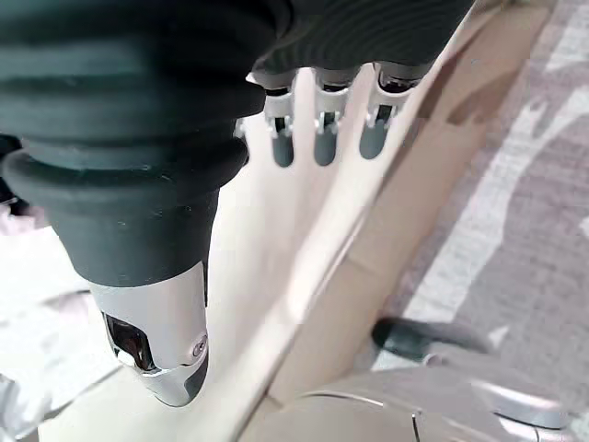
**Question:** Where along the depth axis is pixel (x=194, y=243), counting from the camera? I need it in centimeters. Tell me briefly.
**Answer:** Seen from the camera, pixel (x=194, y=243) lies at a depth of 6.6 cm.

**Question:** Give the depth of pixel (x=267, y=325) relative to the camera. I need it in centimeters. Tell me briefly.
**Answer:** Measured from the camera, pixel (x=267, y=325) is 34.3 cm away.

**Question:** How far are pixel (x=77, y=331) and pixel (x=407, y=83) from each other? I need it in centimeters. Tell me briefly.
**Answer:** The actual distance between pixel (x=77, y=331) and pixel (x=407, y=83) is close to 28.5 cm.

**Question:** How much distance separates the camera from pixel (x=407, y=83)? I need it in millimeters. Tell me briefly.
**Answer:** The distance between the lens and pixel (x=407, y=83) is 122 mm.

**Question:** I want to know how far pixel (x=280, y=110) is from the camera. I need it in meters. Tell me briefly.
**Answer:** The camera is separated from pixel (x=280, y=110) by 0.143 m.

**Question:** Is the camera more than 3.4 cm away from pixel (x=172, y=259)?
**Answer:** yes

